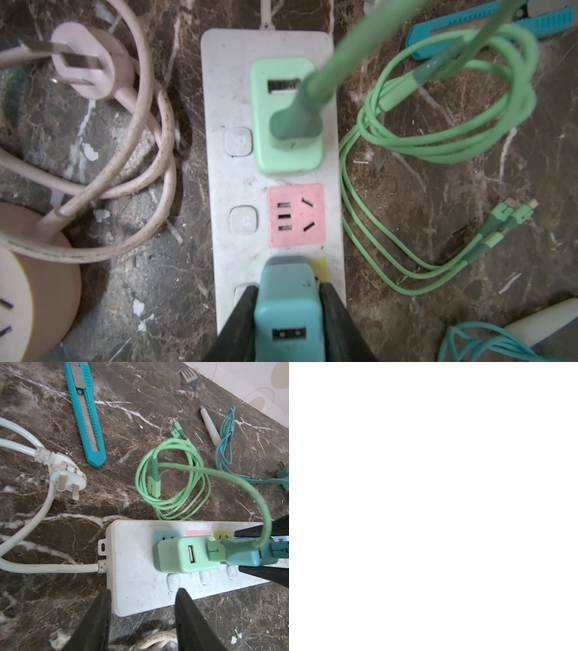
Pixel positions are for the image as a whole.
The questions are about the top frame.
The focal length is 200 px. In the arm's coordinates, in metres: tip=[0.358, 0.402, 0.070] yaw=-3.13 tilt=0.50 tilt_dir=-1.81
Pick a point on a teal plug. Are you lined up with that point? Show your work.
Teal plug: pixel (287, 312)
Spot straight below the gripper: (286, 295)
Offset right in the image ≈ -0.003 m
Offset up in the image ≈ 0.004 m
Image right, in the arm's axes = (cos(yaw), sin(yaw)) = (cos(-3.13), sin(-3.13)) = (-1.000, -0.012)
Image up, in the arm's axes = (-sin(yaw), cos(yaw)) = (0.012, -1.000)
Move = offset right × image right + offset up × image up = -0.003 × (-1.000, -0.012) + 0.004 × (0.012, -1.000) = (0.003, -0.004) m
Goal = tip + move = (0.358, 0.402) + (0.003, -0.004) = (0.361, 0.398) m
Distance to move = √(0.003² + (-0.004)²) = 0.005 m
Lined up (within 0.02 m)? 0.005 < 0.02, so yes
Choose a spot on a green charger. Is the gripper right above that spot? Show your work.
Green charger: pixel (282, 150)
Spot straight below the gripper: (286, 295)
Offset right in the image ≈ -0.005 m
Offset up in the image ≈ 0.059 m
Image right, in the arm's axes = (cos(yaw), sin(yaw)) = (cos(-3.13), sin(-3.13)) = (-1.000, -0.012)
Image up, in the arm's axes = (-sin(yaw), cos(yaw)) = (0.012, -1.000)
Move = offset right × image right + offset up × image up = -0.005 × (-1.000, -0.012) + 0.059 × (0.012, -1.000) = (0.006, -0.059) m
Goal = tip + move = (0.358, 0.402) + (0.006, -0.059) = (0.364, 0.343) m
Distance to move = √(0.006² + (-0.059)²) = 0.059 m
Lined up (within 0.02 m)? 0.059 ≥ 0.02, so no
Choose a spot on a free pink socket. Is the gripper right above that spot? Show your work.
Free pink socket: pixel (296, 216)
Spot straight below the gripper: (286, 295)
Offset right in the image ≈ 0.009 m
Offset up in the image ≈ 0.030 m
Image right, in the arm's axes = (cos(yaw), sin(yaw)) = (cos(-3.13), sin(-3.13)) = (-1.000, -0.012)
Image up, in the arm's axes = (-sin(yaw), cos(yaw)) = (0.012, -1.000)
Move = offset right × image right + offset up × image up = 0.009 × (-1.000, -0.012) + 0.030 × (0.012, -1.000) = (-0.009, -0.030) m
Goal = tip + move = (0.358, 0.402) + (-0.009, -0.030) = (0.349, 0.372) m
Distance to move = √((-0.009)² + (-0.030)²) = 0.031 m
Lined up (within 0.02 m)? 0.031 ≥ 0.02, so no
